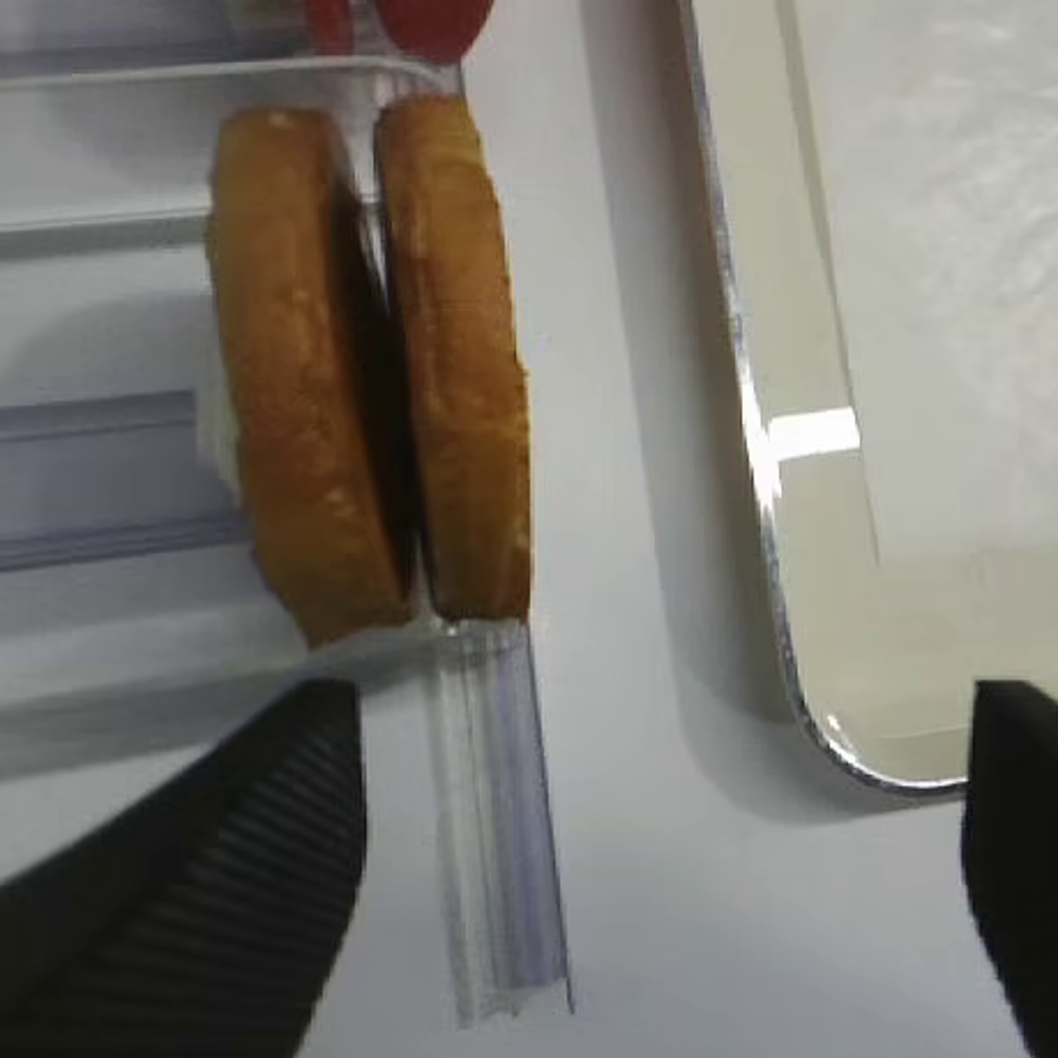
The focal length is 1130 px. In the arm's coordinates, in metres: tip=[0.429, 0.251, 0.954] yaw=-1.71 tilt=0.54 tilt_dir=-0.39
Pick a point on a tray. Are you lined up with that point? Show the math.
Tray: pixel (789, 441)
Where the gripper would land: (574, 711)
Offset right in the image ≈ 0.053 m
Offset up in the image ≈ 0.065 m
Image right, in the arm's axes = (cos(yaw), sin(yaw)) = (cos(-1.71), sin(-1.71)) = (-0.139, -0.990)
Image up, in the arm's axes = (-sin(yaw), cos(yaw)) = (0.990, -0.139)
Move = offset right × image right + offset up × image up = 0.053 × (-0.139, -0.990) + 0.065 × (0.990, -0.139) = (0.057, -0.062) m
Target = tip + move = (0.429, 0.251) + (0.057, -0.062) = (0.486, 0.189) m
Length of the move = √(0.057² + (-0.062)²) = 0.084 m
Lined up (within 0.02 m)? 0.084 ≥ 0.02, so no
